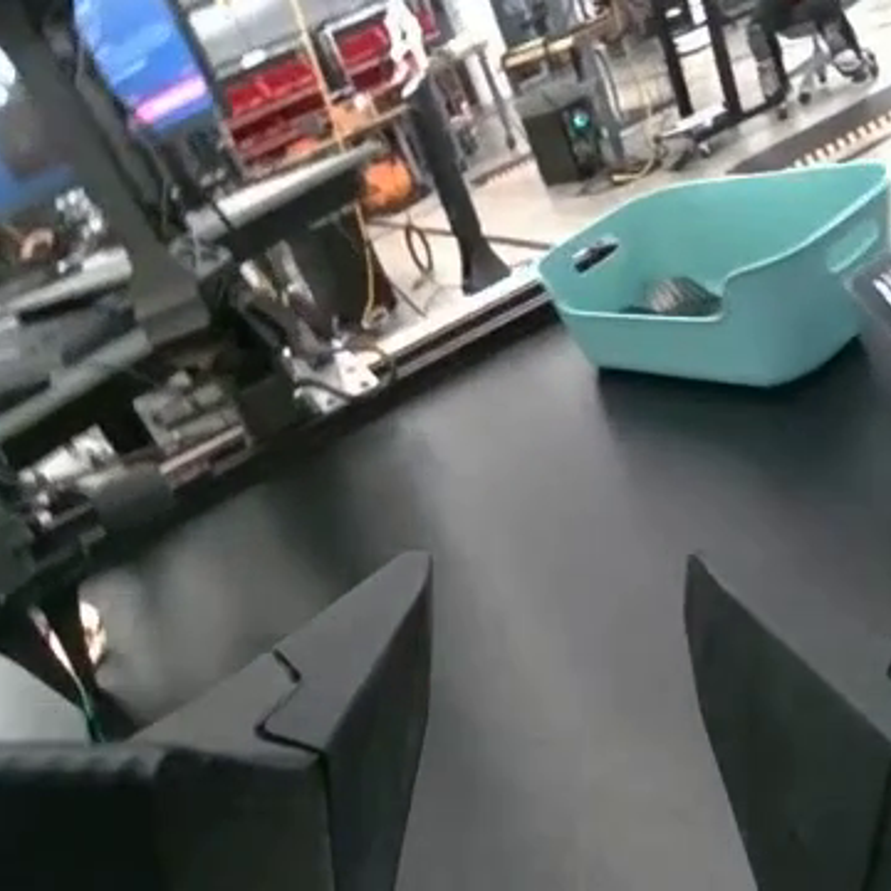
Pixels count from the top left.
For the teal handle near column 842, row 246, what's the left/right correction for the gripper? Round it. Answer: 18 cm to the right, more or less.
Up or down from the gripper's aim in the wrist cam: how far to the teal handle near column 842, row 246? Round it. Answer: The teal handle near column 842, row 246 is 1 cm up.
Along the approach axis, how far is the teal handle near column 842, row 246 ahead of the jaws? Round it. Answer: About 33 cm along the axis.
